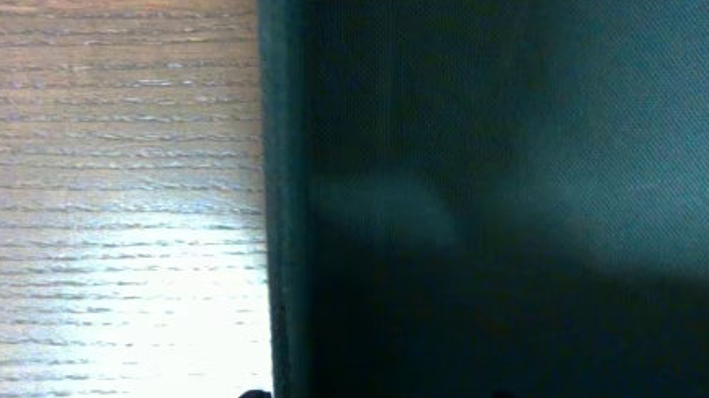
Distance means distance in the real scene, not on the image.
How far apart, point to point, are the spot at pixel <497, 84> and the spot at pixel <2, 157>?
Approx. 0.116 m
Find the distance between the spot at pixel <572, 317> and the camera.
Approx. 0.138 m
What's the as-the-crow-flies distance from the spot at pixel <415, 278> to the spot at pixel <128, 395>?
Approx. 0.080 m
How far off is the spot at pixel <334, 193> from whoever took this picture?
Approx. 0.129 m
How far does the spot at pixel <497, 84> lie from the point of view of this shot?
Approx. 0.127 m
